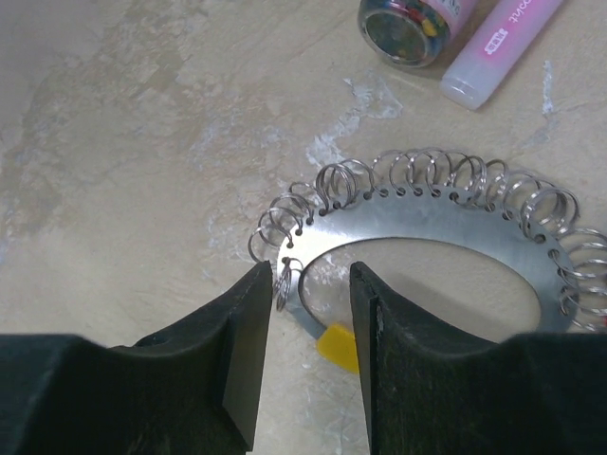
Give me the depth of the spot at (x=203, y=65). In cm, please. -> Around 23.7 cm.
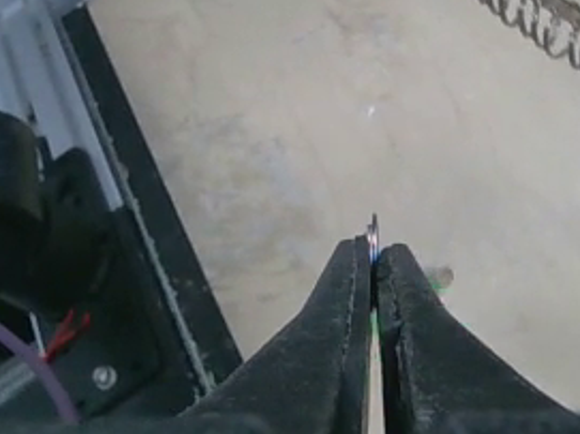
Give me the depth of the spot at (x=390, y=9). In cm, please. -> Around 56.0 cm.
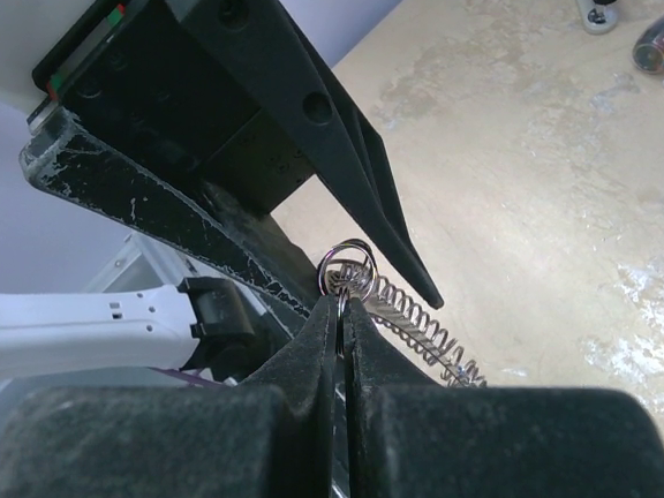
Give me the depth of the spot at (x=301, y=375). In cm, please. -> Around 8.4 cm.
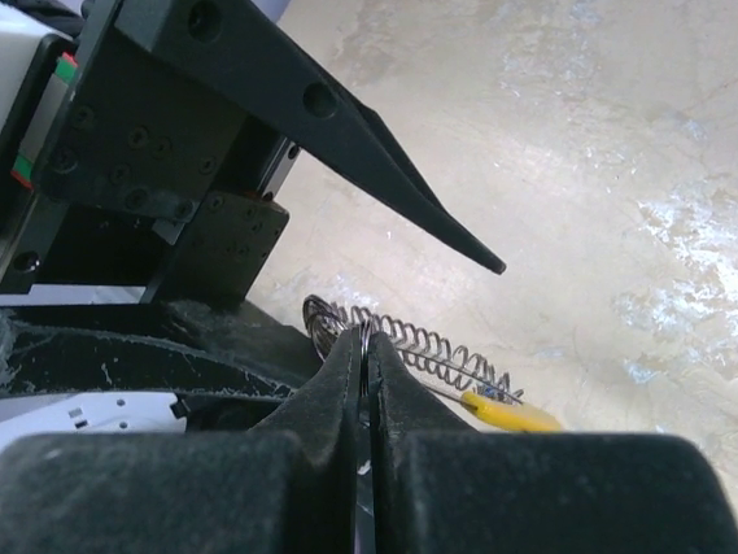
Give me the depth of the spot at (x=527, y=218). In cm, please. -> Around 47.3 cm.
